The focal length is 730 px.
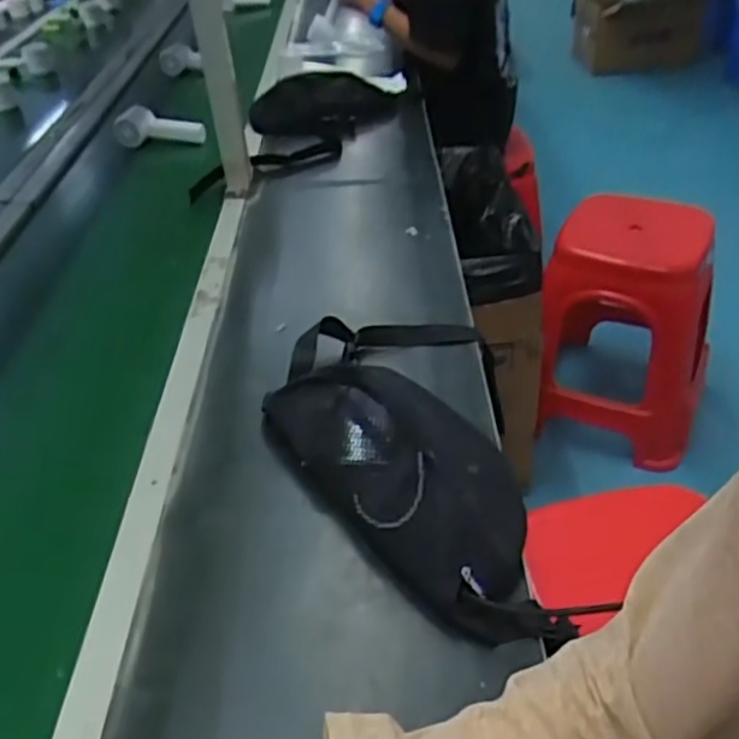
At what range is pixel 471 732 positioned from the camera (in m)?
0.44

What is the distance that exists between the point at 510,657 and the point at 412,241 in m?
0.65

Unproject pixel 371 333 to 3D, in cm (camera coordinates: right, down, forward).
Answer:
(0.2, -3.9, 80.9)

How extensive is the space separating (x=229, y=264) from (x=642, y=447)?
3.481 ft

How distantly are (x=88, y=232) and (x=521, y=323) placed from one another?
802mm

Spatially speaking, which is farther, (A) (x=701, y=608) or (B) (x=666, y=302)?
(B) (x=666, y=302)

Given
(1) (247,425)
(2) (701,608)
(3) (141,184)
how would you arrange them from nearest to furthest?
(2) (701,608) < (1) (247,425) < (3) (141,184)

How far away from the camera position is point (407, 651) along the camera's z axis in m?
0.53

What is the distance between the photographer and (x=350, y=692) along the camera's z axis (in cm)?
51.2

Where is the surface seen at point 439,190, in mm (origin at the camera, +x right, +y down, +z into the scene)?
(108, -273, 1117)

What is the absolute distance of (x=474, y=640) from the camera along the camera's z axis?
537 millimetres

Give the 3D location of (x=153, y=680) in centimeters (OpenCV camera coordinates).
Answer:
(-15.2, 22.0, 51.6)

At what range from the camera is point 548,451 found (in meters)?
1.59

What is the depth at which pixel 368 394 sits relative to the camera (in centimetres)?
63.5

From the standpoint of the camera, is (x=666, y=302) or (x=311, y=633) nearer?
(x=311, y=633)

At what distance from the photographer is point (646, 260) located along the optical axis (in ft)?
4.76

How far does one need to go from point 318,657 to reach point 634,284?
1.14 metres

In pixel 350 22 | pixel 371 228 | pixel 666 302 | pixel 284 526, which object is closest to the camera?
pixel 284 526

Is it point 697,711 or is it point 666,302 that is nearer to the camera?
point 697,711

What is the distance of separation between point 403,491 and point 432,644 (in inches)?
4.67

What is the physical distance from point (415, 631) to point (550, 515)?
465mm

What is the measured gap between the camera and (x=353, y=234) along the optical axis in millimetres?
1047

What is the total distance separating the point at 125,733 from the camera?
19.08 inches
